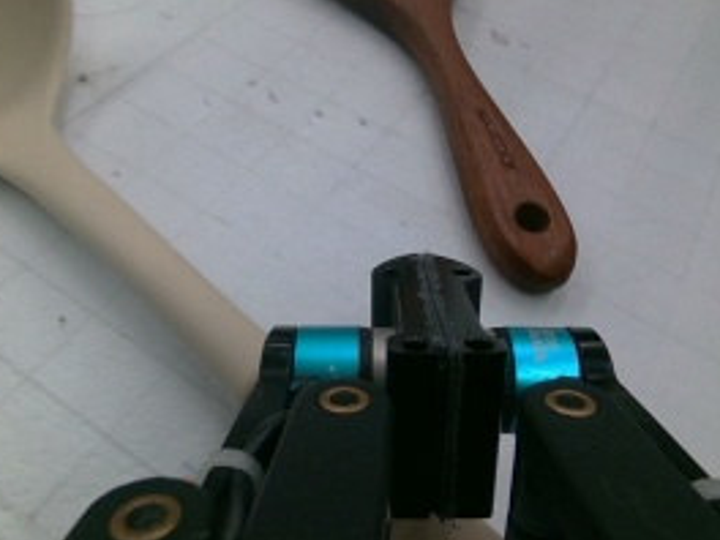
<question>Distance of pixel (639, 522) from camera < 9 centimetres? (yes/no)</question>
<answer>yes</answer>
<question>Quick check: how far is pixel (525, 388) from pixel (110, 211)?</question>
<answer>11.5 centimetres</answer>
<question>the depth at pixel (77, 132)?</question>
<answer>17.4 centimetres</answer>
